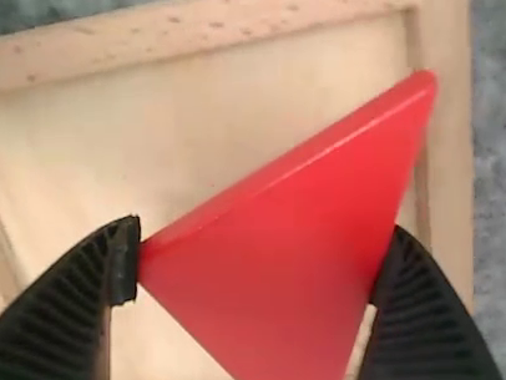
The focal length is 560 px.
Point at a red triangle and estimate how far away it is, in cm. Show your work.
Location: (266, 272)
Edge pixels: (202, 204), (379, 263)
Apparent size = √((379 − 202)² + (263 − 204)²) = 187 px
True size ≈ 3.8 cm
Depth = focal length × true size / apparent size = 560 × 3.8 / 187 = 11.4 cm
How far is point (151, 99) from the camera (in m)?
0.128
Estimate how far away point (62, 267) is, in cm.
10.2
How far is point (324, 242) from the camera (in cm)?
11.1
